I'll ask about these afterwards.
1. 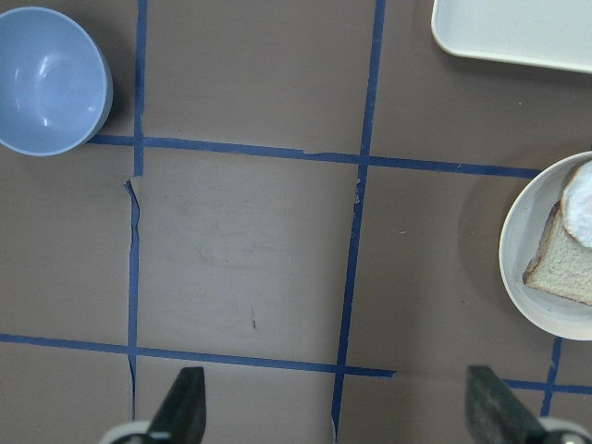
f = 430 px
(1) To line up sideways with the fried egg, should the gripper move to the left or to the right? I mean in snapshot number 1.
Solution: right
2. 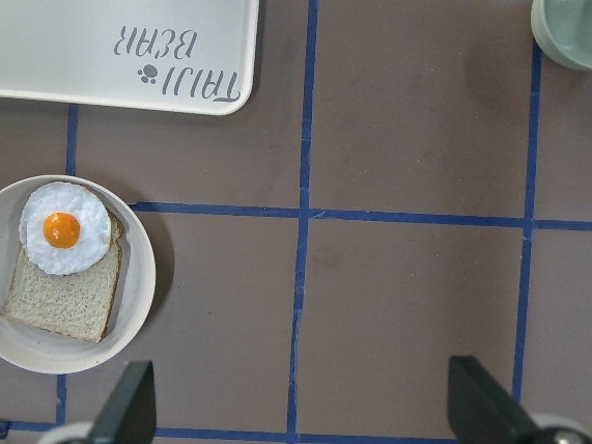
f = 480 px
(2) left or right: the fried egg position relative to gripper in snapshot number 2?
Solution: left
